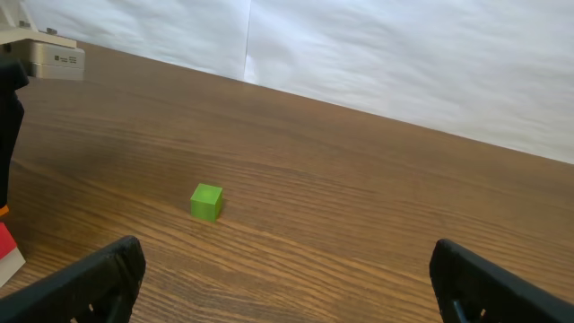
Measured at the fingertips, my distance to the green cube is 22.2 centimeters.
